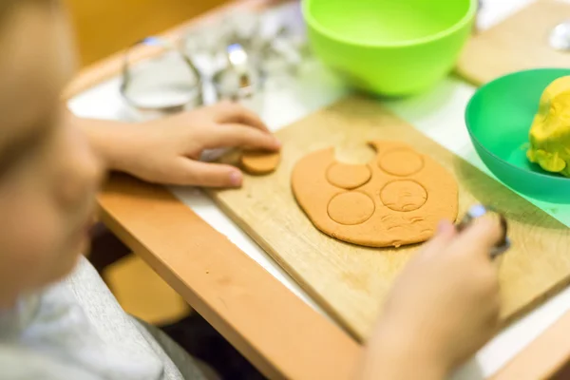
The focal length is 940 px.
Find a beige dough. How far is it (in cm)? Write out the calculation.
Position in the image: (375, 196)
Opposite edges: (294, 190), (457, 199)
Apparent size = sqrt((457 - 294)^2 + (199 - 190)^2) = 163 px
Physical size: about 14.1 cm
Depth = focal length * physical size / apparent size = 940 * 14.1 / 163 = 81.3 cm
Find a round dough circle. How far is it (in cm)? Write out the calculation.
Position in the image: (351, 208)
Opposite edges: (328, 209), (373, 206)
Apparent size = sqrt((373 - 328)^2 + (209 - 206)^2) = 45 px
Physical size: about 3.9 cm
Depth = focal length * physical size / apparent size = 940 * 3.9 / 45 = 81.5 cm
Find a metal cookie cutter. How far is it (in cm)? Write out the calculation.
Position in the image: (175, 79)
Opposite edges: (123, 74), (201, 89)
Apparent size = sqrt((201 - 123)^2 + (89 - 74)^2) = 79 px
Physical size: about 8.1 cm
Depth = focal length * physical size / apparent size = 940 * 8.1 / 79 = 96.4 cm
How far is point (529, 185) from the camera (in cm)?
79.2
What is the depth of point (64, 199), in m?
0.62
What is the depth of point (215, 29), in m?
1.02
